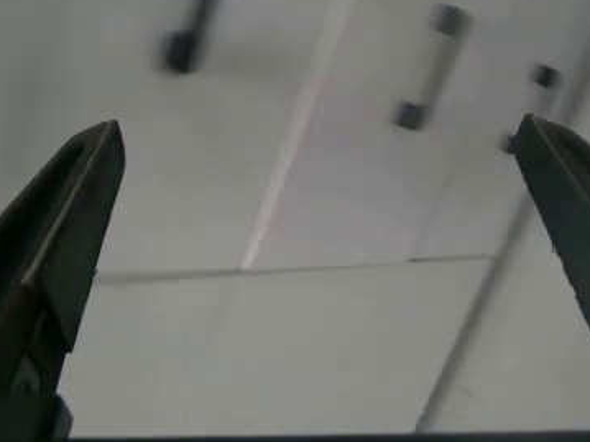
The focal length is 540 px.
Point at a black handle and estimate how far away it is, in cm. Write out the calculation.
Position in the image: (454, 20)
Edge pixels: (409, 128), (458, 8)
Size in pixels = √((458 - 409)² + (128 - 8)²) = 130 px
Real size ≈ 11.1 cm
Depth = focal length · real size / size in pixels = 540 · 11.1 / 130 = 46.1 cm
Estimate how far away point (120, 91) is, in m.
0.302
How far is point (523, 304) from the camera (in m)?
0.775
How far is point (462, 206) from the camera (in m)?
0.586
